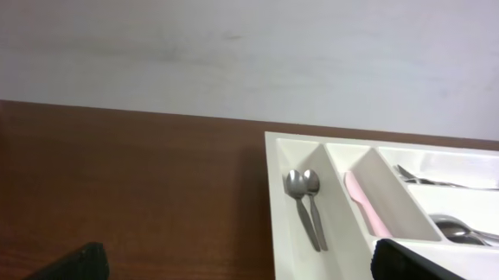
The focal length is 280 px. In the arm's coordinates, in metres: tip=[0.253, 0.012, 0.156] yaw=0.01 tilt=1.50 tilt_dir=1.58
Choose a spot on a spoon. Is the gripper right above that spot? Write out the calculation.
Spoon: at (445, 221)
Spot straight below the gripper: below the picture
Offset right in the picture: about 0.273 m
Offset up in the picture: about 0.202 m
Picture right, in the arm's axes = (cos(yaw), sin(yaw)) = (cos(0.01), sin(0.01)) = (1.000, 0.010)
Picture up, in the arm's axes = (-sin(yaw), cos(yaw)) = (-0.010, 1.000)
Move = offset right * picture right + offset up * picture up = 0.273 * (1.000, 0.010) + 0.202 * (-0.010, 1.000) = (0.271, 0.205) m
New position = tip + move = (0.253, 0.012) + (0.271, 0.205) = (0.524, 0.217) m
Distance to move = sqrt(0.271^2 + 0.205^2) = 0.340 m
Lined up (within 0.02 m)? 0.340 >= 0.02, so no
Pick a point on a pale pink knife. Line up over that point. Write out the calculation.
Pale pink knife: at (371, 214)
Spot straight below the gripper: below the picture
Offset right in the picture: about 0.185 m
Offset up in the picture: about 0.219 m
Picture right, in the arm's axes = (cos(yaw), sin(yaw)) = (cos(0.01), sin(0.01)) = (1.000, 0.010)
Picture up, in the arm's axes = (-sin(yaw), cos(yaw)) = (-0.010, 1.000)
Move = offset right * picture right + offset up * picture up = 0.185 * (1.000, 0.010) + 0.219 * (-0.010, 1.000) = (0.183, 0.221) m
New position = tip + move = (0.253, 0.012) + (0.183, 0.221) = (0.436, 0.233) m
Distance to move = sqrt(0.183^2 + 0.221^2) = 0.287 m
Already lined up (within 0.02 m)? 0.287 >= 0.02, so no
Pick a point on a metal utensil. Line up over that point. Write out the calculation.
Metal utensil: at (296, 186)
Spot straight below the gripper: below the picture
Offset right in the picture: about 0.088 m
Offset up in the picture: about 0.257 m
Picture right, in the arm's axes = (cos(yaw), sin(yaw)) = (cos(0.01), sin(0.01)) = (1.000, 0.010)
Picture up, in the arm's axes = (-sin(yaw), cos(yaw)) = (-0.010, 1.000)
Move = offset right * picture right + offset up * picture up = 0.088 * (1.000, 0.010) + 0.257 * (-0.010, 1.000) = (0.085, 0.258) m
New position = tip + move = (0.253, 0.012) + (0.085, 0.258) = (0.338, 0.270) m
Distance to move = sqrt(0.085^2 + 0.258^2) = 0.272 m
Already lined up (within 0.02 m)? 0.272 >= 0.02, so no
